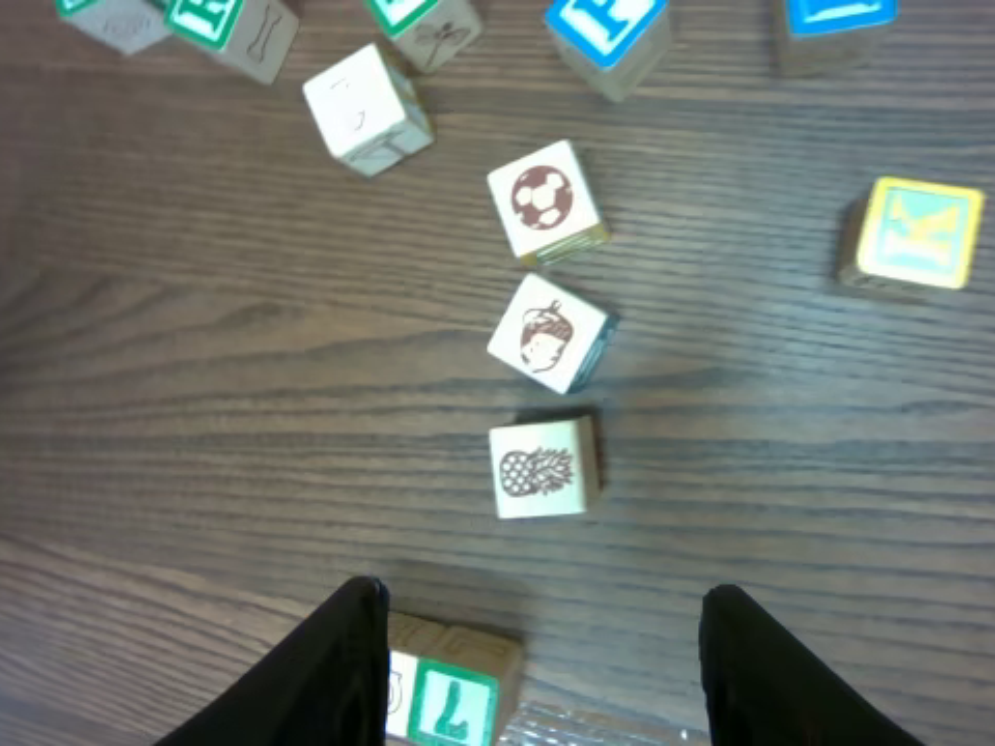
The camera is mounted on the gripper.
1. Looking from the camera, where would a wedge on the yellow block at 921,228 stop it from drifting sideways into the pineapple block at 542,467, left or right?
left
2. From the camera's view, the space between the ball block at 537,202 and the yellow block at 921,228 lies on which side of the yellow block at 921,228, right or left?
left
3. Sorting by position in the frame with the lowest in the image listed first, which of the acorn block at 552,334 or the pineapple block at 542,467 comes first?
the pineapple block
4. Cropping slivers off the image's upper edge, which object is lost sooner, the acorn block at 552,334 or the pineapple block at 542,467?
the acorn block
